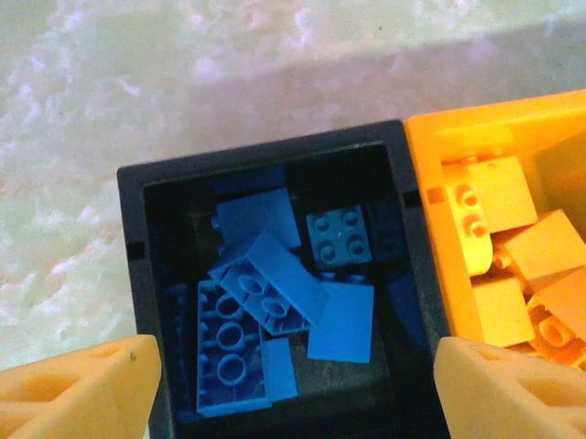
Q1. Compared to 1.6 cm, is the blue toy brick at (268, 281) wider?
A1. yep

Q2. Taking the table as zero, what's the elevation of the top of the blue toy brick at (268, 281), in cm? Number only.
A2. 6.1

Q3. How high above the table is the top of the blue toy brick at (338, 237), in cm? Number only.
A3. 2.4

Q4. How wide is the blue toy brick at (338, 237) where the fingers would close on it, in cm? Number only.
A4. 3.1

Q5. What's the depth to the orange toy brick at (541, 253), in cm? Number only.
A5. 18.8

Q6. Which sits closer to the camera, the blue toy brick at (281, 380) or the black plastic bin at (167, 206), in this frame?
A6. black plastic bin

